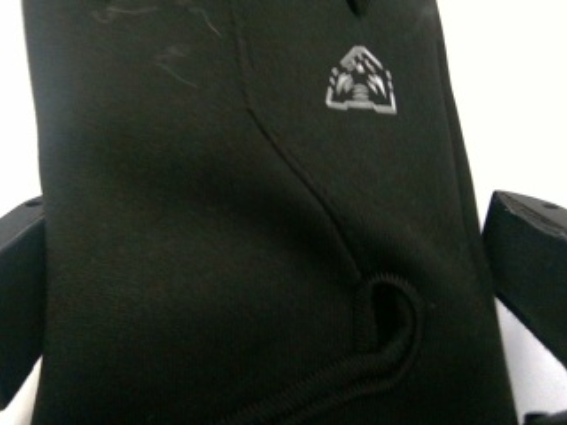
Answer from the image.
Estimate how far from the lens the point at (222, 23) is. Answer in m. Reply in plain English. From the viewpoint of this photo, the point at (222, 23) is 0.082 m away.
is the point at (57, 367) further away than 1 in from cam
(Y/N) Y.
